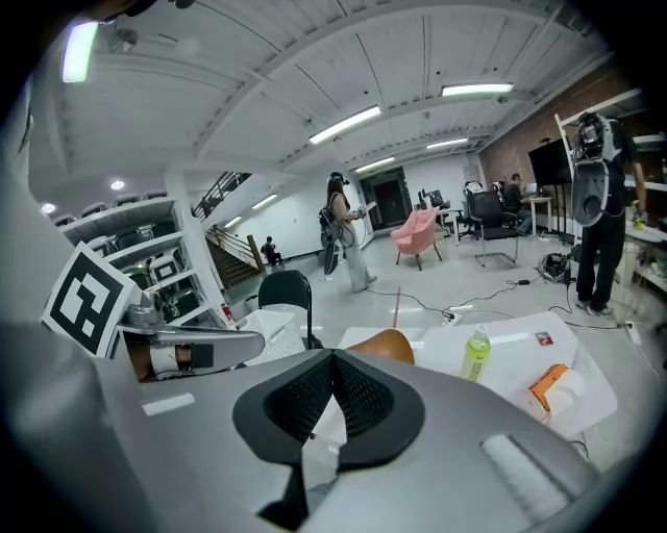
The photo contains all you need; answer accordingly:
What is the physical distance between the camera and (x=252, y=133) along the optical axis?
191.3 centimetres

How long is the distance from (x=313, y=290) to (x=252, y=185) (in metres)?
3.821

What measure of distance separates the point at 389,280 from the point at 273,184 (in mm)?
4529

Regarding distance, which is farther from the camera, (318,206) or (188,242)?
(318,206)

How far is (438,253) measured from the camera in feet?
7.428

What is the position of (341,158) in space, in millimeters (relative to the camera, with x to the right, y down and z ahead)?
(214, -3340, 4053)

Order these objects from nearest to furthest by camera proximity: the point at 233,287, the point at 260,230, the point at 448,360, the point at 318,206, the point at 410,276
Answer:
the point at 448,360, the point at 410,276, the point at 233,287, the point at 318,206, the point at 260,230

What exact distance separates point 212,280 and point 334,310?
168.6cm

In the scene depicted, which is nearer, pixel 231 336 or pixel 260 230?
pixel 231 336

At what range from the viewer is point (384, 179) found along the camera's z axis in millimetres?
4901

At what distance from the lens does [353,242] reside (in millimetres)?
2017

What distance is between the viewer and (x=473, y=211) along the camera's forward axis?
1665mm

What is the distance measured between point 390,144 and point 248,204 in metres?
4.754

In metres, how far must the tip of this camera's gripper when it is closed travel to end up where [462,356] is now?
0.587

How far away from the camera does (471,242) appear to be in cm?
256.5

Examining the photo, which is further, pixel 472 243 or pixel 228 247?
pixel 228 247

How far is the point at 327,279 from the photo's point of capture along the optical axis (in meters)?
3.035

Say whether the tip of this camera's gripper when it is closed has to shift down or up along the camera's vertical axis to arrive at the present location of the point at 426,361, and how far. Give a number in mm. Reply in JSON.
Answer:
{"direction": "down", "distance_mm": 258}

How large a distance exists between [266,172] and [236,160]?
771mm

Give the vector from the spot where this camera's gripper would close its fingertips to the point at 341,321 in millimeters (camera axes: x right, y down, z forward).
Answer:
(83, 466, 1505)

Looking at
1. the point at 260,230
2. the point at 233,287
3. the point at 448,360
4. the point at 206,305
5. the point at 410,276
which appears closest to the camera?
the point at 448,360

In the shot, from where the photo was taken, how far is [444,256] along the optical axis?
7.679 feet

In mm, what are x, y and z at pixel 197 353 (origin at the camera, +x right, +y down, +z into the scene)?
(-103, 62, 88)

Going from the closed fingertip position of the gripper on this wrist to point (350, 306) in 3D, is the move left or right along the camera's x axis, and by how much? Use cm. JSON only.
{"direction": "right", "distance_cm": 20.5}

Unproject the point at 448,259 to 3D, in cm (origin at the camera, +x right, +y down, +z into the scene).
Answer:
(181.8, -19.3, 217.5)

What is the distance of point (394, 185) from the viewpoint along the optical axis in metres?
4.841

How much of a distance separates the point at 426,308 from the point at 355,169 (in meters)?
4.987
